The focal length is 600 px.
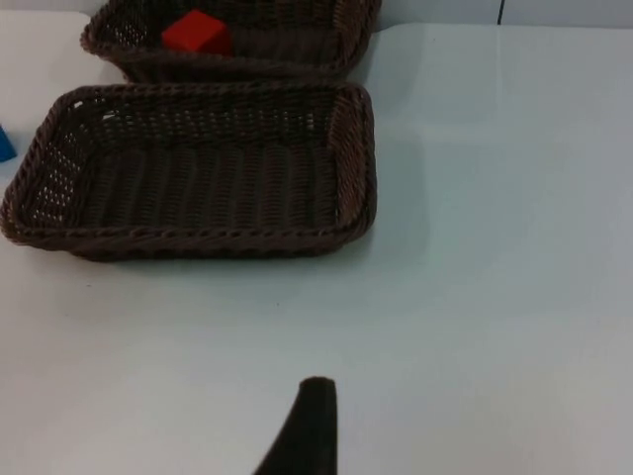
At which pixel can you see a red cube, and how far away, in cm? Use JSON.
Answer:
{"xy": [199, 33], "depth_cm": 61.6}

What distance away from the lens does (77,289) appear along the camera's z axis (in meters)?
0.501

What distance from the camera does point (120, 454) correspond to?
0.408 m

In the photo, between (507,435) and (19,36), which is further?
(19,36)

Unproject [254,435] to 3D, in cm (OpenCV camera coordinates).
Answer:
(-4.1, 12.3, 41.0)

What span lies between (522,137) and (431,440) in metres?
0.325

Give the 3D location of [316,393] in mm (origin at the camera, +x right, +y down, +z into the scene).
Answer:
(0, 25, 107)

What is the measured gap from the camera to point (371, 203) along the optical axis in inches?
17.93

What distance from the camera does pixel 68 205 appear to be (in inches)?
20.91

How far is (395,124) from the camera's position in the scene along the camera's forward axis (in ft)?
2.002

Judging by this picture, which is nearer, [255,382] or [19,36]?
[255,382]

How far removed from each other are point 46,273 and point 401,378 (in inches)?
12.13

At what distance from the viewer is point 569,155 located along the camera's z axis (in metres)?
0.564

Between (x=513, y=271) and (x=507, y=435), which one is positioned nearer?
(x=507, y=435)

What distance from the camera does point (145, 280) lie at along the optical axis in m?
0.501

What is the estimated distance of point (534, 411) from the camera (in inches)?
16.04

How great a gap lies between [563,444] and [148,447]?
27.2 centimetres

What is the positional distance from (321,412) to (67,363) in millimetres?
407
